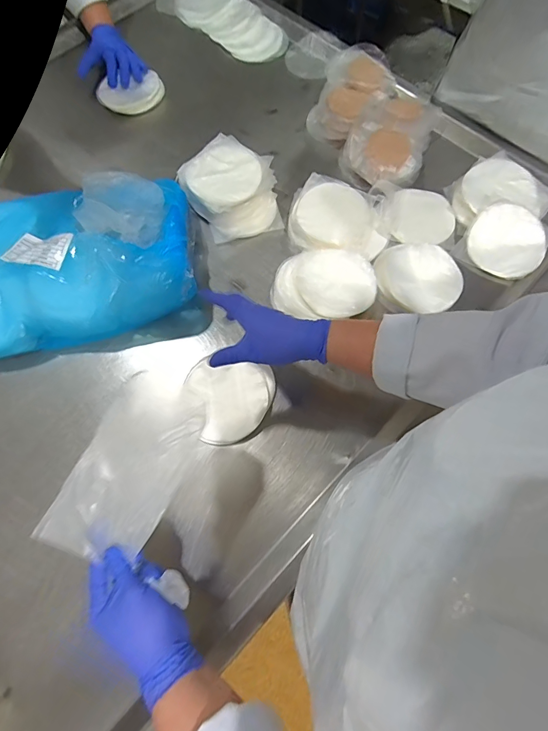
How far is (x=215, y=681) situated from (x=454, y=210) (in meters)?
0.74

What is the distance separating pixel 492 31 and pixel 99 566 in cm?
94.1

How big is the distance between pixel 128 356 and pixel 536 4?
2.606 feet

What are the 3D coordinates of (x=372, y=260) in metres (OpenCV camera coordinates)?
(0.166, -0.177, 0.647)

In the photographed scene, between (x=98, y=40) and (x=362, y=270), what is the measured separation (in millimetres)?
766

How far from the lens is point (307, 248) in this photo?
65.4cm

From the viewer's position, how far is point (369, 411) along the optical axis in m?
0.58

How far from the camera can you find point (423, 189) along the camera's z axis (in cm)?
69.5

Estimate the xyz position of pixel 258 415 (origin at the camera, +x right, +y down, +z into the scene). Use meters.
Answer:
(-0.022, 0.073, 0.572)

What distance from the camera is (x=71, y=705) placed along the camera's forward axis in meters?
0.49

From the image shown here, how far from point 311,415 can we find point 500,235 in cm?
44.2

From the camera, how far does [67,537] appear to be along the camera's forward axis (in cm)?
40.1

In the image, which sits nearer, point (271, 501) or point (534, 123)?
point (271, 501)

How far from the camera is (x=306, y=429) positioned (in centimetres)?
58.2

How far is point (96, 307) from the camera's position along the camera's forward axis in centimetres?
56.4

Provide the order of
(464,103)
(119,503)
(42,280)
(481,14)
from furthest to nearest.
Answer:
1. (464,103)
2. (481,14)
3. (42,280)
4. (119,503)

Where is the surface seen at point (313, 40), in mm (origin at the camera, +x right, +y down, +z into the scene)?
(87, -714, 828)

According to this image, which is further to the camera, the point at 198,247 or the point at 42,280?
the point at 198,247

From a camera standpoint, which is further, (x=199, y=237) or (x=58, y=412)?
(x=199, y=237)

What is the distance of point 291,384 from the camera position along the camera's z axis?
0.58m

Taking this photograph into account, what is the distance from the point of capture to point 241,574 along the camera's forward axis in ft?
1.74

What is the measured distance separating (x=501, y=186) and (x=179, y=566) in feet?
2.60

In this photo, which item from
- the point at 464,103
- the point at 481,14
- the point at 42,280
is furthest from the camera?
the point at 464,103
